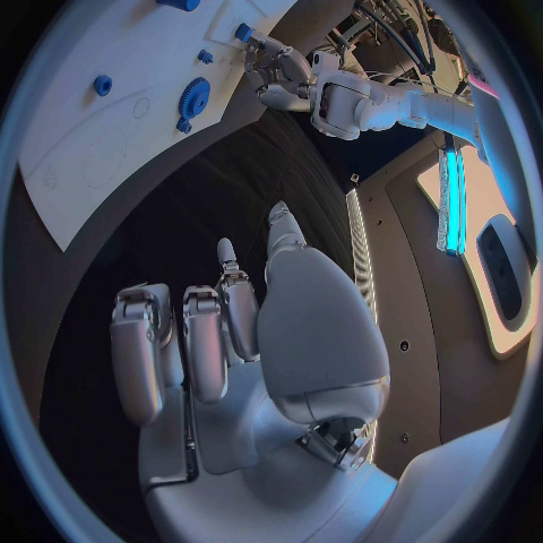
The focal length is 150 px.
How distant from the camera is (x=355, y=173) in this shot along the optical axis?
2.875 meters

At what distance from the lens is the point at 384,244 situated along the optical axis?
182.3cm

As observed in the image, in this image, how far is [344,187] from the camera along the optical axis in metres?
3.152

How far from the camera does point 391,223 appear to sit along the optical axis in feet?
6.002

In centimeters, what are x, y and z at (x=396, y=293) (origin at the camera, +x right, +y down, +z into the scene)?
(149.0, 20.6, 140.0)

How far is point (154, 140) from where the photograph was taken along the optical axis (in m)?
0.160

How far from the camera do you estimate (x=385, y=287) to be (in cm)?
156.0

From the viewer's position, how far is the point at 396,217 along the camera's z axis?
5.866 ft

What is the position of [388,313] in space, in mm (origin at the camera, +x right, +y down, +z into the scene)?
(1363, 385, 1390)

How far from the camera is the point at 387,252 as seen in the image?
1723 millimetres

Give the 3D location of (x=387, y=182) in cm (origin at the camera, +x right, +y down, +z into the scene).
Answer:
(228.3, -136.1, 221.0)

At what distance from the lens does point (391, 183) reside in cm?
209.4

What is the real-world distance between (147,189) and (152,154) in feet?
0.305
